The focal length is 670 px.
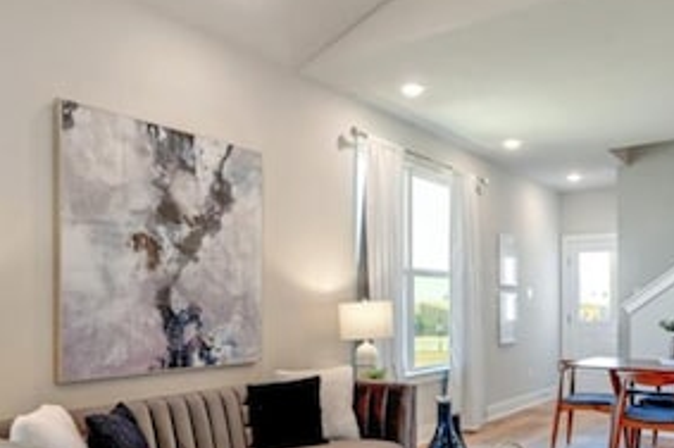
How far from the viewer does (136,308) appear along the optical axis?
3.38m

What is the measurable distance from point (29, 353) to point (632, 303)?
5031mm

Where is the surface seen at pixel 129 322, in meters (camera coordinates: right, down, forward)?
(-1.02, 0.50, 3.34)

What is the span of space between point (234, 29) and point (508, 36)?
1568 millimetres

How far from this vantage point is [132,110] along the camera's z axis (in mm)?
3544

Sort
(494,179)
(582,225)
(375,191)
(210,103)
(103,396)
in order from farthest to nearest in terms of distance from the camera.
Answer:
(582,225), (494,179), (375,191), (210,103), (103,396)

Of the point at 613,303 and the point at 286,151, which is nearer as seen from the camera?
the point at 286,151

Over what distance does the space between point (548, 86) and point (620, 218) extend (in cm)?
283

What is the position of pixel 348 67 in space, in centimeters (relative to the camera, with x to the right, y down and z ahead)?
(9, -99, 450)

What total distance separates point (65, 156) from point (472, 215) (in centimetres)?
407

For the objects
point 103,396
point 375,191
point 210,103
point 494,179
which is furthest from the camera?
point 494,179

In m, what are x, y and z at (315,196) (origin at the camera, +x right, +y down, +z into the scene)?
(-0.13, -0.17, 4.67)

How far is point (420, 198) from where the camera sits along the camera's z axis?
19.5ft

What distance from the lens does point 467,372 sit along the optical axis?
590 cm

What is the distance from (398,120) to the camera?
561 cm

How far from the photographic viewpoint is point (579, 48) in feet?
13.3

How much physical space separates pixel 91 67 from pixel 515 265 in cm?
524

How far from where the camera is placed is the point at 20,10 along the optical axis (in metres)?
3.16

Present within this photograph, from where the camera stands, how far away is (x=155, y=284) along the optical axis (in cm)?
348

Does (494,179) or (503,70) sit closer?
(503,70)

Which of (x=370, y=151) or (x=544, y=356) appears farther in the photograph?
(x=544, y=356)

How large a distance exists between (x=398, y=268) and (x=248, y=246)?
1635 mm

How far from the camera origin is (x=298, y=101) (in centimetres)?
462
